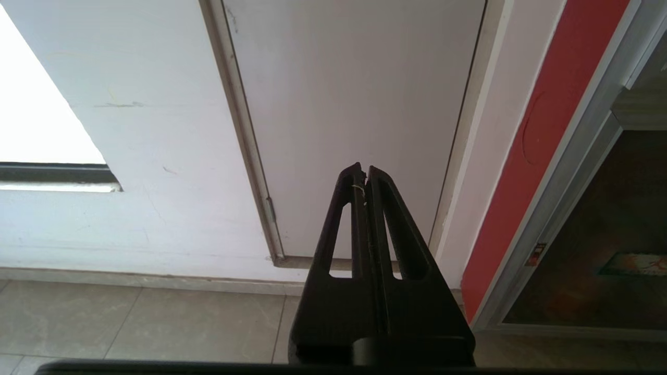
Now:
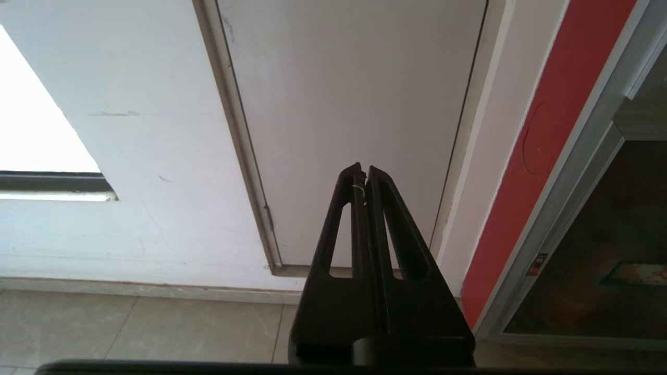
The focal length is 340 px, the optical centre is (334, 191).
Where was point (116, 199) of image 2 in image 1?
[121, 190]
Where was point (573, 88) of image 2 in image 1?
[573, 78]
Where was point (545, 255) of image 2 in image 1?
[543, 245]
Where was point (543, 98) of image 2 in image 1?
[543, 89]
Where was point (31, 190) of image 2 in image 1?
[37, 181]
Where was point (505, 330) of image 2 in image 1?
[505, 320]
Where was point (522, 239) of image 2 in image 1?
[521, 229]
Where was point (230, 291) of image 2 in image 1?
[233, 282]
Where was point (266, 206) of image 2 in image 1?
[268, 197]
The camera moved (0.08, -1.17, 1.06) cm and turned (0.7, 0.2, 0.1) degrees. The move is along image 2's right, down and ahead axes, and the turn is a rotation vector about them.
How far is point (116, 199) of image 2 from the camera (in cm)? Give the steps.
Same point in image 1: (121, 190)
Lens distortion: small
Without the rotation = (121, 190) rotated by (-0.7, -0.2, -0.1) degrees = (119, 195)
Parallax in y = 195 − 199 = -4 px, too small to triangulate
Depth ≈ 94.5 cm
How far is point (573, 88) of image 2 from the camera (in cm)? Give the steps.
Same point in image 1: (573, 78)
Lens distortion: small
Without the rotation = (573, 78) rotated by (-0.7, -0.2, -0.1) degrees = (570, 82)
Parallax in y = 82 − 88 = -6 px, too small to triangulate
Depth ≈ 52.4 cm
